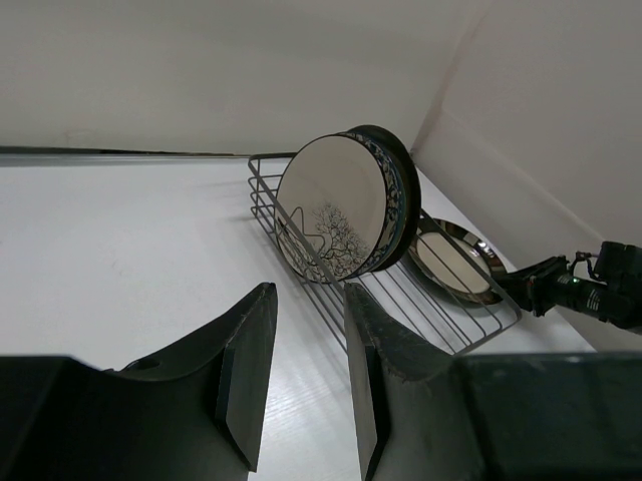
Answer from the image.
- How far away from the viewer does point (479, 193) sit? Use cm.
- 93.5 cm
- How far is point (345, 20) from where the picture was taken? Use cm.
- 71.5 cm
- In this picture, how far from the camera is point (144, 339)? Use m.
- 0.446 m
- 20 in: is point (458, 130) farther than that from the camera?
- yes
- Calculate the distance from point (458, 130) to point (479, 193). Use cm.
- 16.4 cm
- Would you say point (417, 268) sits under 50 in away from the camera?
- yes
